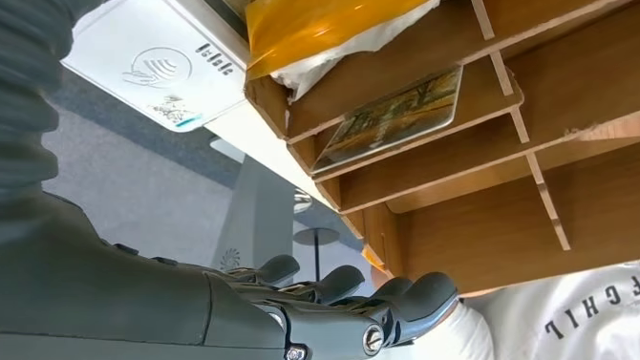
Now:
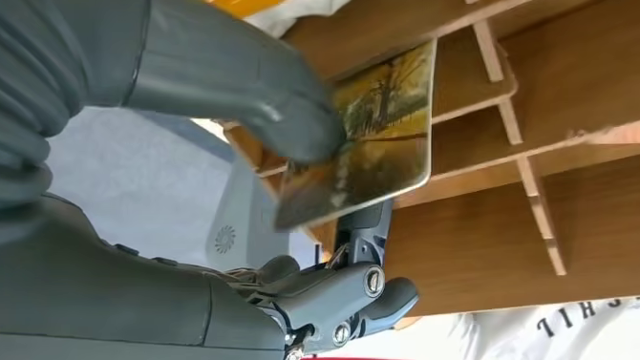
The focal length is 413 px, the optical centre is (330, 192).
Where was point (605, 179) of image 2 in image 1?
[595, 169]
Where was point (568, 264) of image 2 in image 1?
[571, 241]
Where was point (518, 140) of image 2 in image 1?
[526, 139]
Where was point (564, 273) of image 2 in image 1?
[569, 248]
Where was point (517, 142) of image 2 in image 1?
[525, 141]
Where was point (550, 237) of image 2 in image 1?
[556, 217]
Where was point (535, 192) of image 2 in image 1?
[542, 180]
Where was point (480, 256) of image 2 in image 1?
[497, 241]
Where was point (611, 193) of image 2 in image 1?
[601, 181]
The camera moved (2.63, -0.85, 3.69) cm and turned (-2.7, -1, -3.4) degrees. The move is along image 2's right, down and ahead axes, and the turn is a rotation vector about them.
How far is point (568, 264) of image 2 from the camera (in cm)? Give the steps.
Match in image 1: (571, 241)
Lens distortion: small
With the camera's turn undone = (571, 241) rotated by (2.7, 1, 3.4) degrees = (577, 236)
Parallax in y = 236 - 264 = -28 px
Pixels from centre = 236 - 192 = 44 px
Depth = (focal length * move down - pixels from centre * move ahead) / parallax = (413 * (-0.85) - 44 * 3.69) / (-28) = (-351.05 - 162.36) / (-28) = -513.41 / (-28) = 18.3 cm
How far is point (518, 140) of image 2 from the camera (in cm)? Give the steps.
Match in image 1: (526, 139)
Lens distortion: small
With the camera's turn undone = (526, 139) rotated by (2.7, 1, 3.4) degrees = (540, 131)
Parallax in x = 540 - 518 = 22 px
Pixels from centre = 540 - 330 = 210 px
Depth = (focal length * move right - pixels from centre * move ahead) / parallax = (413 * 2.63 - 210 * 3.69) / 22 = (1086.19 - 774.9) / 22 = 311.29 / 22 = 14.1 cm
